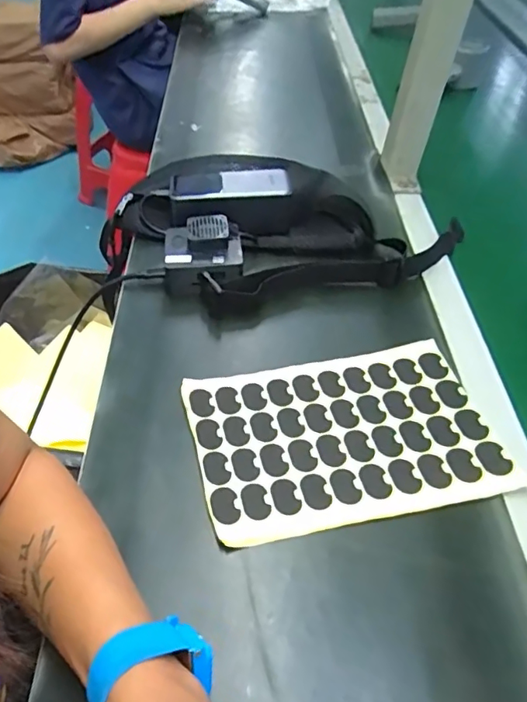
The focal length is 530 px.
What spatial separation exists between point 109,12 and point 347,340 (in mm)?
1021

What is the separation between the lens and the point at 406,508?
37.4 centimetres

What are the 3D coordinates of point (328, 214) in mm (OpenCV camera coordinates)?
(66, -144, 617)

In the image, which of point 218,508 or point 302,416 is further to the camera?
point 302,416

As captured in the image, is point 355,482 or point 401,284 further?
point 401,284

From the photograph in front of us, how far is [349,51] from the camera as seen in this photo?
1.126 metres

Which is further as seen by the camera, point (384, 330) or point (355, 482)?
point (384, 330)

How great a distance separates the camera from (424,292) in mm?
557

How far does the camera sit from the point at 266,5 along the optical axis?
1281 mm

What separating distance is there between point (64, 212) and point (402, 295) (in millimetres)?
1975

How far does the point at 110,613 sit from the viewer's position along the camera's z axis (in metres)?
0.233

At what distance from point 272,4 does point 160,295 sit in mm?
1032

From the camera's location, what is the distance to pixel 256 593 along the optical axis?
32.8cm

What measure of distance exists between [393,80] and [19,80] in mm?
1680

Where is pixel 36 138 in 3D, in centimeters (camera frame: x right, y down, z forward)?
(-101.8, -92.4, 236.4)

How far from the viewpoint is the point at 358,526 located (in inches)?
14.36

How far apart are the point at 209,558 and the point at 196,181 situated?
1.381 feet

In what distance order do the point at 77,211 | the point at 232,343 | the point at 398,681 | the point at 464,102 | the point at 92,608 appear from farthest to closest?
1. the point at 77,211
2. the point at 464,102
3. the point at 232,343
4. the point at 398,681
5. the point at 92,608

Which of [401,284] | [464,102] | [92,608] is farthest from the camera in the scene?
[464,102]

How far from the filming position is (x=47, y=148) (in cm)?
237.1

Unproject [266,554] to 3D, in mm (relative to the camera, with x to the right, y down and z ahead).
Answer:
(1, 140, 347)

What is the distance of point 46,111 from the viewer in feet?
7.648

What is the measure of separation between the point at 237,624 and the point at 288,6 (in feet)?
4.342
